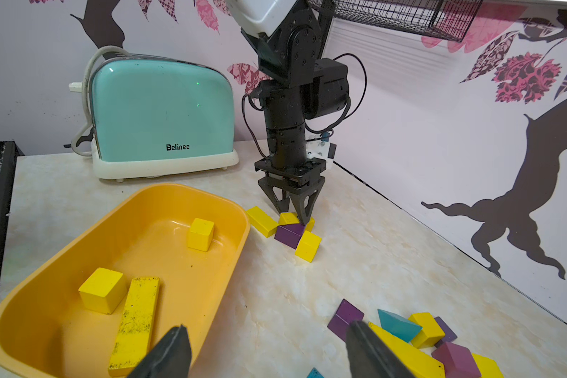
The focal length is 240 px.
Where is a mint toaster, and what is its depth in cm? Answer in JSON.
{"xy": [160, 111], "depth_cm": 41.3}
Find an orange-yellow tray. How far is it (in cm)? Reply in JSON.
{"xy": [194, 285], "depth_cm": 30.7}
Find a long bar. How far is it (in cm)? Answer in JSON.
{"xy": [408, 355], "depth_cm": 28.5}
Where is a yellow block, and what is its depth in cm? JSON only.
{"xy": [288, 218], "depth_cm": 41.7}
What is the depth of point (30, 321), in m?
0.208
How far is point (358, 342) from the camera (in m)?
0.085
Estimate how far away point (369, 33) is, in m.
0.622
